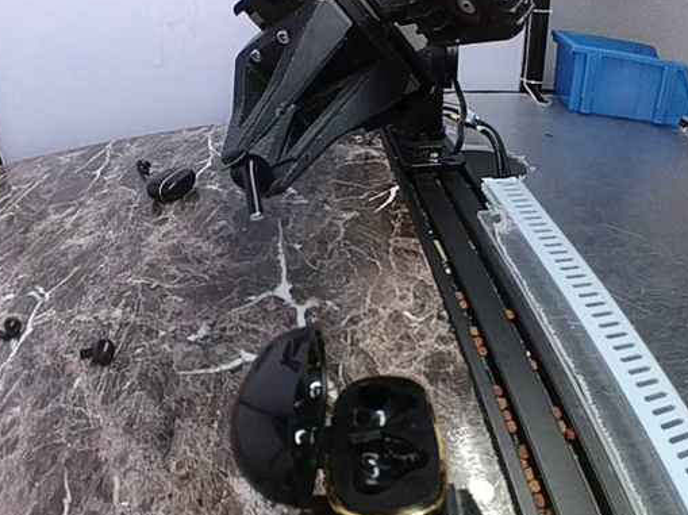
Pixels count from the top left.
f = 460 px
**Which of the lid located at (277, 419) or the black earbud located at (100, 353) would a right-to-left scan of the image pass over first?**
the lid

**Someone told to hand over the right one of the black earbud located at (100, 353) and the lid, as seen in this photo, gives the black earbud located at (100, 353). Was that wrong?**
yes

